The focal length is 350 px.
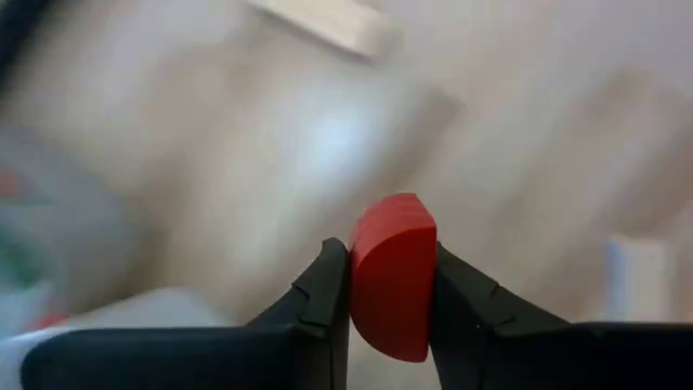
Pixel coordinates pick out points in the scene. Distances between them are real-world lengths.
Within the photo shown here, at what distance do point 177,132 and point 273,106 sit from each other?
6.0 cm

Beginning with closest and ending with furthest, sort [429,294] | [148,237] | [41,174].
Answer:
[429,294] < [41,174] < [148,237]

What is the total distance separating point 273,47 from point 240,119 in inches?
1.79

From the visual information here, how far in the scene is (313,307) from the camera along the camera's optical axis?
65mm

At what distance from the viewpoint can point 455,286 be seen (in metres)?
0.07

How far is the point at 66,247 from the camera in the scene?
5.92 inches

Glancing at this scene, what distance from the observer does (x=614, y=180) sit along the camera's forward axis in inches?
7.69

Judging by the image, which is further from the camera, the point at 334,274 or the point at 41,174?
the point at 41,174

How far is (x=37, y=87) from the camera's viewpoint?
0.21 metres

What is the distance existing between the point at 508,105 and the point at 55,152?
0.27 metres

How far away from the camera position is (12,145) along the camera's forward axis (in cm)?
18.9

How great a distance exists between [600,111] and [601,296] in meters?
0.11

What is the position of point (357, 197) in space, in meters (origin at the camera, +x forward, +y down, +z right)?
(0.205, 0.000, 0.005)

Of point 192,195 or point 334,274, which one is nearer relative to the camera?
point 334,274

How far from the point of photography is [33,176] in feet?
0.57

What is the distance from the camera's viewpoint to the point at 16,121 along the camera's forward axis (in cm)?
21.3

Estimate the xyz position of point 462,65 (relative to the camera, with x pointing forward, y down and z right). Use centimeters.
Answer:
(19.5, -7.4, 6.3)
